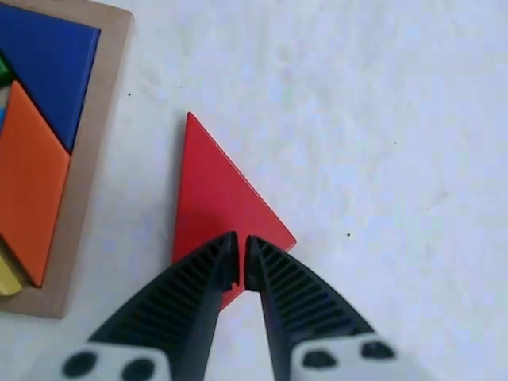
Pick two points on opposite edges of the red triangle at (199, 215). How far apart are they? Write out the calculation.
Physical size: about 3.6 cm
Opposite edges: (174, 236), (245, 178)
Size in pixels = sqrt((245 - 174)^2 + (236 - 178)^2) = 92 px
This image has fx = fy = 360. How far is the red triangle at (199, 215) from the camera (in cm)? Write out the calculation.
Distance = focal length * physical size / size in pixels = 360 * 3.6 / 92 = 14.1 cm
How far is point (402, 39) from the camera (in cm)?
16.7
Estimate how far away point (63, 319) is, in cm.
13.8
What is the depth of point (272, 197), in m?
0.153
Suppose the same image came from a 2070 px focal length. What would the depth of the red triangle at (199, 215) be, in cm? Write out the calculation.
Distance = focal length * physical size / size in pixels = 2070 * 3.6 / 92 = 81.0 cm
